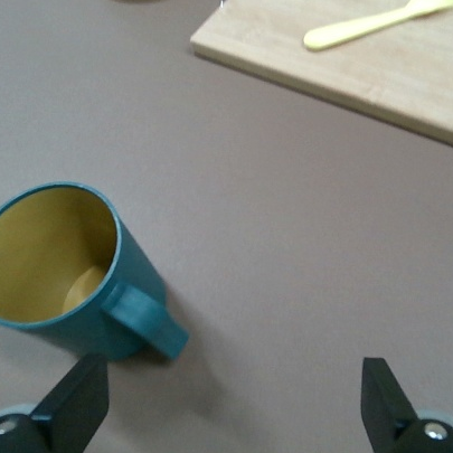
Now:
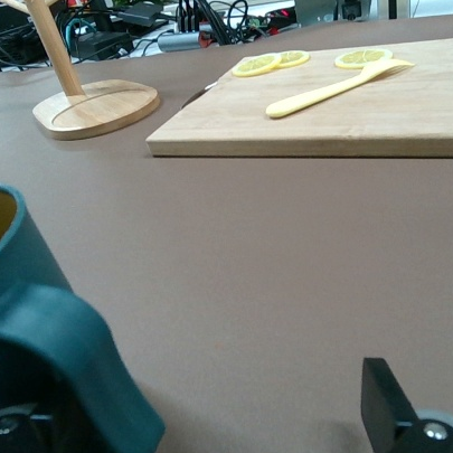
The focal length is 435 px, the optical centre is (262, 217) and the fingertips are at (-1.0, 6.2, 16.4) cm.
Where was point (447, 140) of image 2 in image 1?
[444, 131]
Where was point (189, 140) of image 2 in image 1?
[229, 53]
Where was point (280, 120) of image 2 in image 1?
[314, 54]
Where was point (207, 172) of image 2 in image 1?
[240, 94]
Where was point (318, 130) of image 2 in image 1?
[343, 81]
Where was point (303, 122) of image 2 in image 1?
[333, 65]
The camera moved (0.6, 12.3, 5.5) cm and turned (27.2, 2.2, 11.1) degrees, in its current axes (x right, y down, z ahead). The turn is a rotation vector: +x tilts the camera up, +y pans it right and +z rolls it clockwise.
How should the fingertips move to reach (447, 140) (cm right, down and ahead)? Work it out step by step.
In image 1: (444, 131)
Lens distortion: small
Corrected for the turn = (444, 131) rotated by (-27.2, -2.2, -11.1) degrees = (425, 308)
Shift in y = 308 - 140 = 168 px
Pixels from centre = 308 - 217 = 91 px
Depth = (focal length × move down - pixels from centre × move ahead) / shift = (435 × 12.3 - 91 × 5.5) / 168 = (5350.5 - 500.5) / 168 = 4850 / 168 = 28.9 cm
Right of the camera = (x - centre x) × depth / focal length = (447 - 262) × 28.9 / 435 = 12.3 cm
Down from the camera = (y - centre y) × depth / focal length = (140 - 217) × 28.9 / 435 = -5.1 cm
From the fingertips = (right, down, depth) - fingertips = (12.3, -5.1, 28.9) - (-1.0, 6.2, 16.4) = (13.3, -11.3, 12.5) cm
Between the fingers? no
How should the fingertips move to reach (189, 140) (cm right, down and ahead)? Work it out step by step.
In image 1: (229, 53)
Lens distortion: small
Corrected for the turn = (229, 53) rotated by (-27.2, -2.2, -11.1) degrees = (204, 276)
Shift in y = 276 - 140 = 136 px
Pixels from centre = 276 - 217 = 59 px
Depth = (focal length × move down - pixels from centre × move ahead) / shift = (435 × 12.3 - 59 × 5.5) / 136 = (5350.5 - 324.5) / 136 = 5026 / 136 = 37.0 cm
Right of the camera = (x - centre x) × depth / focal length = (189 - 262) × 37.0 / 435 = -6.2 cm
Down from the camera = (y - centre y) × depth / focal length = (140 - 217) × 37.0 / 435 = -6.5 cm
From the fingertips = (right, down, depth) - fingertips = (-6.2, -6.5, 37.0) - (-1.0, 6.2, 16.4) = (-5.2, -12.7, 20.6) cm
Between the fingers? no
